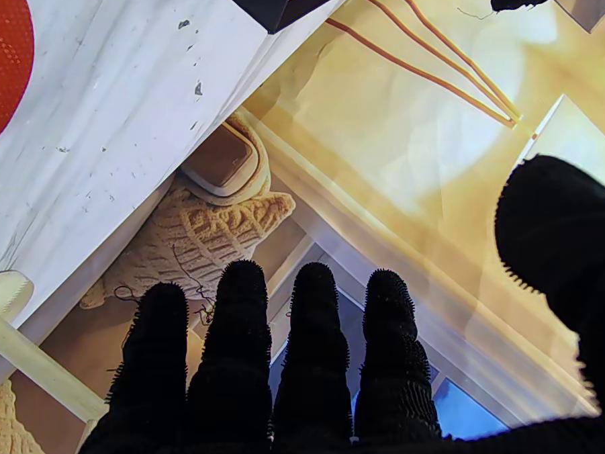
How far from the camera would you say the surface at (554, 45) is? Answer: 726 millimeters
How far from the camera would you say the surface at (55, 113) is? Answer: 225 millimeters
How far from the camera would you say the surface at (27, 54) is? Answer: 177 millimeters
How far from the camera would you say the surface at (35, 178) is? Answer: 249 millimeters
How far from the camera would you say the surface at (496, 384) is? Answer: 568 millimeters
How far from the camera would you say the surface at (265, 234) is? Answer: 561 millimeters
